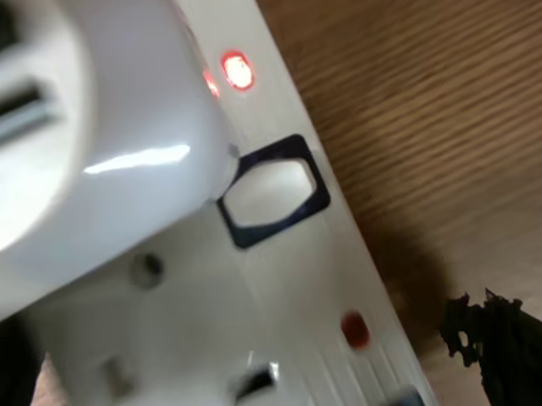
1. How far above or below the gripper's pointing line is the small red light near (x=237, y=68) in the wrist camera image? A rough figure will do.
up by 5 cm
